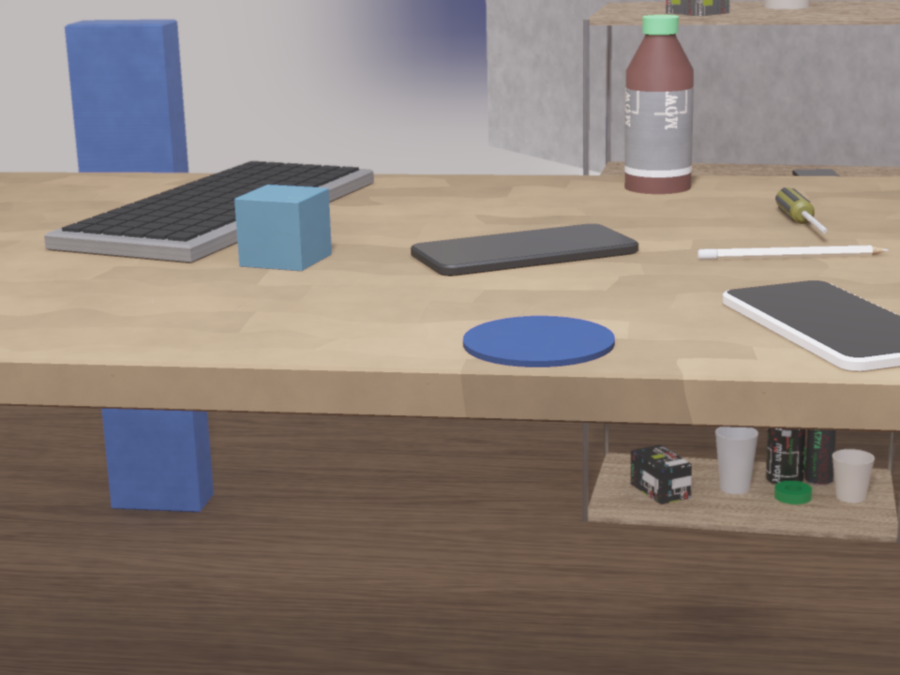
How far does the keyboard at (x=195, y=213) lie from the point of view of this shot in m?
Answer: ~1.189 metres
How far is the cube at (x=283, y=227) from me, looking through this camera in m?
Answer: ~1.068 metres
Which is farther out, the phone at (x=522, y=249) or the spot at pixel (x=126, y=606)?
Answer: the spot at pixel (x=126, y=606)
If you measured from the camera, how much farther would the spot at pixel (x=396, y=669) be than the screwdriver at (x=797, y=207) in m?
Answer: ~1.118 metres
